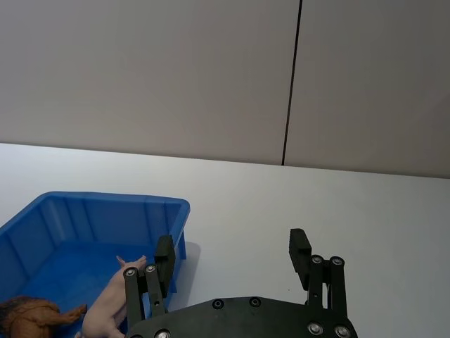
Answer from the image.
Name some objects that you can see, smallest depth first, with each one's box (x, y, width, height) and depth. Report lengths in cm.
- brown toy animal: [0, 296, 87, 42]; 22.8 cm
- pink toy pig: [75, 256, 71, 82]; 23.3 cm
- blue plastic bin: [0, 192, 190, 120]; 33.7 cm

